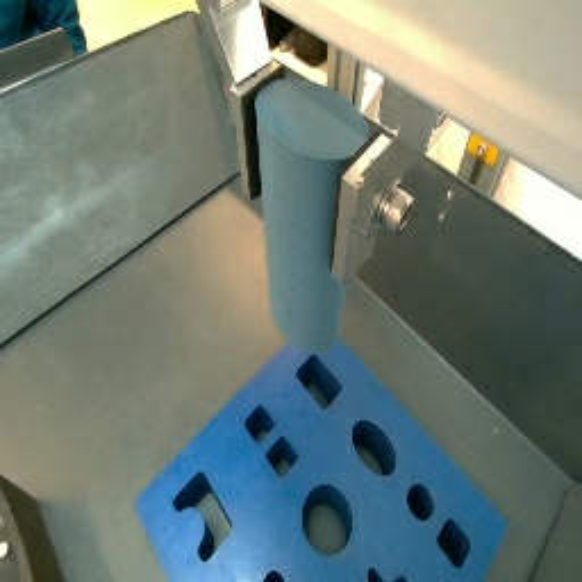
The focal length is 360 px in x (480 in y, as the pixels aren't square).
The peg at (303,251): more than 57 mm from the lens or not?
yes
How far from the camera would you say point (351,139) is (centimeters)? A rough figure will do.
~12 cm
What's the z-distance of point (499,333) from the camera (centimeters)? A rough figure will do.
~37 cm
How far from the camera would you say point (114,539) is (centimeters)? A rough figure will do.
~34 cm
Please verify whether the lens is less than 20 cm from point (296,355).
no
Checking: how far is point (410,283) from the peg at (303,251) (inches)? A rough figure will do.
~13 in
